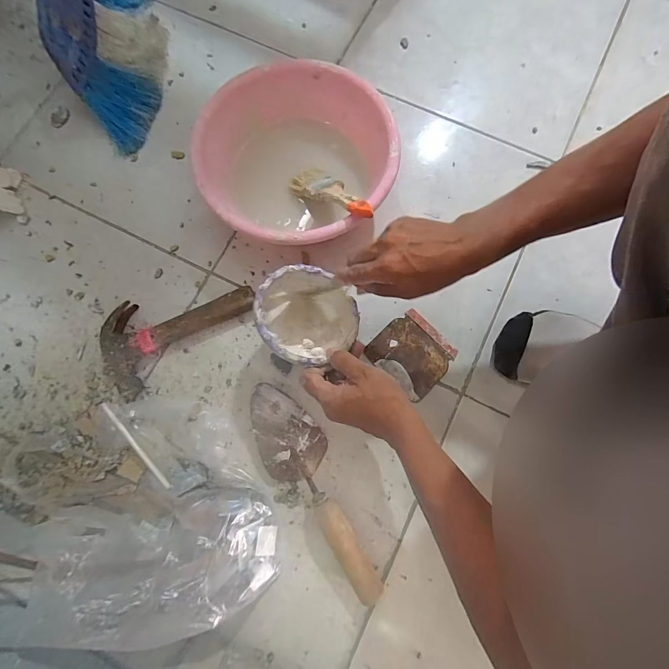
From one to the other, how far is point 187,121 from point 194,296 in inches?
11.88

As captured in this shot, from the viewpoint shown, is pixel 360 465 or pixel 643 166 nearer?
pixel 643 166

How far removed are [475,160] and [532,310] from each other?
0.259m

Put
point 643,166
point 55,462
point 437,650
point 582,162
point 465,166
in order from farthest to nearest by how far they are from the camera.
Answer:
point 465,166 → point 55,462 → point 437,650 → point 582,162 → point 643,166

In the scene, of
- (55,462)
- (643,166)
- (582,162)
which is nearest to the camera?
(643,166)

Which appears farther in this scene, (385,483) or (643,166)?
(385,483)

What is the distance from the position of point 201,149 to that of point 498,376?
1.685ft

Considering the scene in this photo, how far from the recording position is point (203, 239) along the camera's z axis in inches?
20.56

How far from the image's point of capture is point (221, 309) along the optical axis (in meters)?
0.475

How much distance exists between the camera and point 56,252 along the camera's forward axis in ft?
1.688

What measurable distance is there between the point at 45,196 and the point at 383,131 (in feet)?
1.708

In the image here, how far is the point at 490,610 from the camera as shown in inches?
10.66

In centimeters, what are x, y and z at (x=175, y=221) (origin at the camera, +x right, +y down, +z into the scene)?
(-24.5, -17.4, 52.9)

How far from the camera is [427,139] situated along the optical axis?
55.6cm

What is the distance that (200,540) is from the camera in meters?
0.363

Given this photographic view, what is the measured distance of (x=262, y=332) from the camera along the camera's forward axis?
38.5 cm

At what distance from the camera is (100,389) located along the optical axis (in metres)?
0.477

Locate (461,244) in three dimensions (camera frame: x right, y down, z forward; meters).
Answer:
(0.124, -0.088, 0.336)

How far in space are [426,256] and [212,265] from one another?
327 millimetres

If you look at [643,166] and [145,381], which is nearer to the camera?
[643,166]

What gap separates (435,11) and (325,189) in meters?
0.447

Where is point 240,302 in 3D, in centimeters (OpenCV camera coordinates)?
(-13.1, -4.4, 47.8)

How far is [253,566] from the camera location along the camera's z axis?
0.402 m
